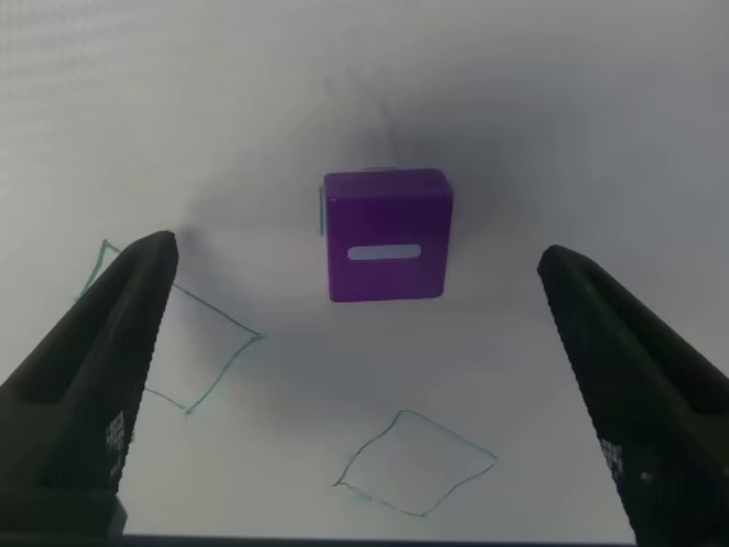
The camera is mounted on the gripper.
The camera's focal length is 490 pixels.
(1) Answer this for the image: the spot at (459,230) closer to the camera than the purple block at pixel (388,234)?
Solution: nope
(2) Answer this for the image: the spot at (457,23) closer to the camera than the spot at (283,336)?
Solution: yep
(3) Let me know the depth of the spot at (380,149). Report lengths in cm.
Solution: ~12.3 cm
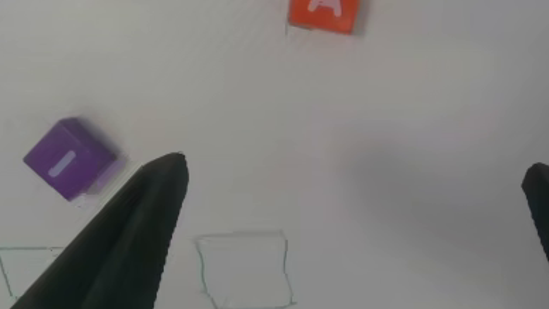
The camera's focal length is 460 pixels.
(4) Let me know the depth of the spot at (397,137). Report lengths in cm.
Solution: ~23.8 cm
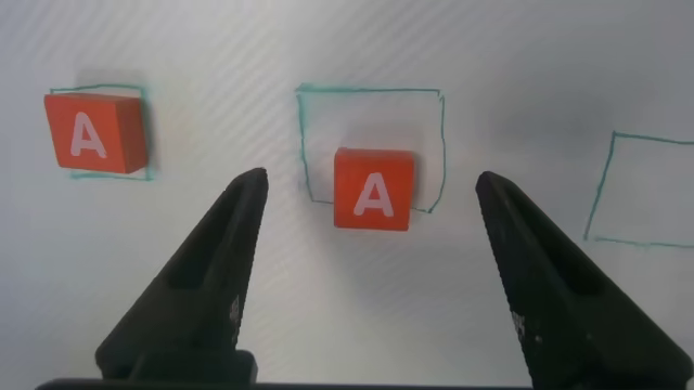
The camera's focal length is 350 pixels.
(5) Let me know the depth of the block at pixel (373,190). Report lengths in cm.
Solution: ~13.4 cm
